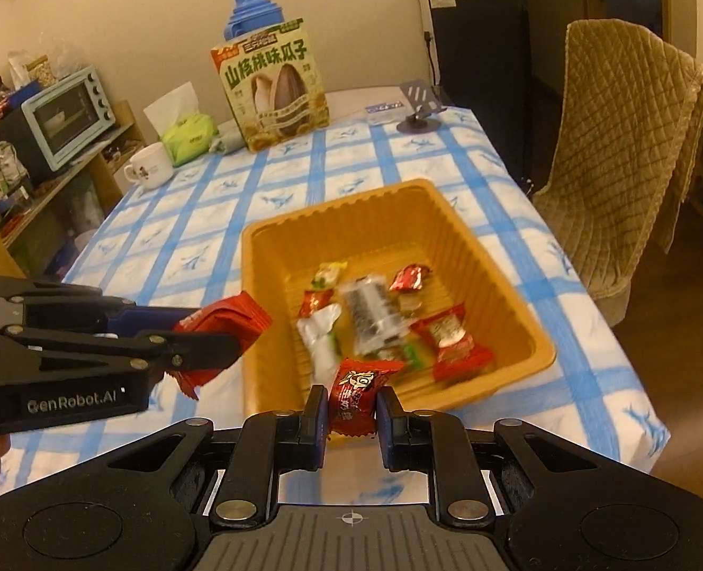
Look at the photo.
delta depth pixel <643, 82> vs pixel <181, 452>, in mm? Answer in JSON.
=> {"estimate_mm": 479}
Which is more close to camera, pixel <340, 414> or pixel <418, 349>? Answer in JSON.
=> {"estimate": "pixel <340, 414>"}
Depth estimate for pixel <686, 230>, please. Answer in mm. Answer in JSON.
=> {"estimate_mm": 1380}
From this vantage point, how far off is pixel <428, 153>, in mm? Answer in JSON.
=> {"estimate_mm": 617}
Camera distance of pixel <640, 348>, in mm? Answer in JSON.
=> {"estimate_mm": 1062}
